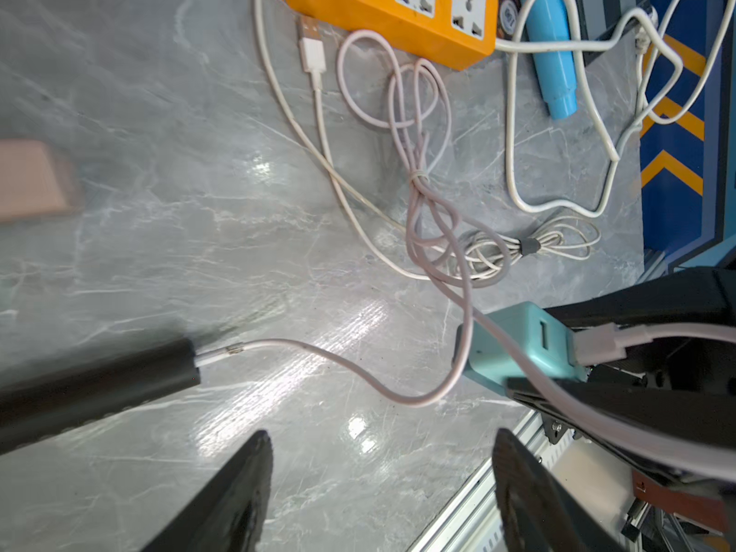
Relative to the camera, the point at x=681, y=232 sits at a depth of 20.7 inches.
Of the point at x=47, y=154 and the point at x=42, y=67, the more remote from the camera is the point at x=42, y=67.
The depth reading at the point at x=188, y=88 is 6.9 inches.
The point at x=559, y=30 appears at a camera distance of 10.7 inches.
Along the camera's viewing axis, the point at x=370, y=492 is 11.2 inches out.
